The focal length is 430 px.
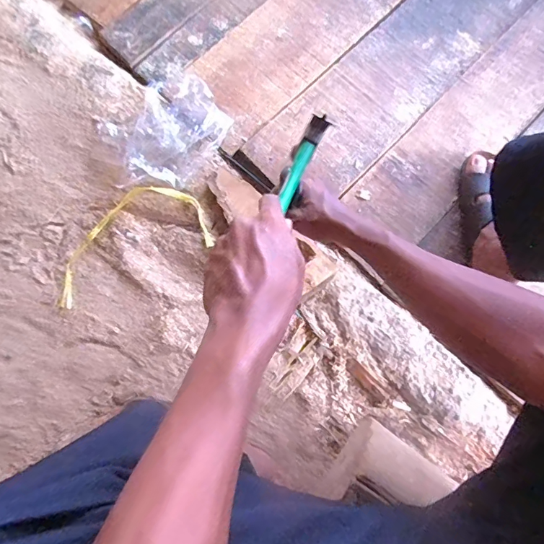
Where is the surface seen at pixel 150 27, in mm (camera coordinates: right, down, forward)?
(-228, -460, 809)

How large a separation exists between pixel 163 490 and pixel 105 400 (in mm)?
529

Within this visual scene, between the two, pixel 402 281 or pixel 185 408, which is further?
pixel 402 281

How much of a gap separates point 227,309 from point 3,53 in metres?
0.81

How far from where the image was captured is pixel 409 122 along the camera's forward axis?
0.78 meters

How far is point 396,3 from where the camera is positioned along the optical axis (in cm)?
83.3

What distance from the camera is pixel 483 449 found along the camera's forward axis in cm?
65.7

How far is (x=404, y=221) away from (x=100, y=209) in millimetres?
527

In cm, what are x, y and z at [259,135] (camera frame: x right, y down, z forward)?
(-2.2, -24.1, 76.1)

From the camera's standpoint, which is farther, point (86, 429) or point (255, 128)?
point (255, 128)

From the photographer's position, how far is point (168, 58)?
0.80 metres

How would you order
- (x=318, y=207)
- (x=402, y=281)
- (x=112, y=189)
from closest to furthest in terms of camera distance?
1. (x=402, y=281)
2. (x=318, y=207)
3. (x=112, y=189)

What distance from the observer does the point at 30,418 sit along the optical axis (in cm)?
68.4

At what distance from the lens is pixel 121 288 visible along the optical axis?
2.400 feet

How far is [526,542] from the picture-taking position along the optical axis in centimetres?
35.6

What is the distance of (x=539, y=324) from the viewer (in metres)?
0.34

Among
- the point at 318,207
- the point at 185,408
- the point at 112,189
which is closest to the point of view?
the point at 185,408

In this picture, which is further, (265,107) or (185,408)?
(265,107)

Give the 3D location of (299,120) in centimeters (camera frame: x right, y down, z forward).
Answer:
(4.8, -27.1, 76.9)

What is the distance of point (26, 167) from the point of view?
0.77 metres

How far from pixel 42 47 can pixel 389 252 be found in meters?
0.76

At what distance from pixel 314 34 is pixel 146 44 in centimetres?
31.4

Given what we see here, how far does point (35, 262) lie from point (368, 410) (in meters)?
0.61
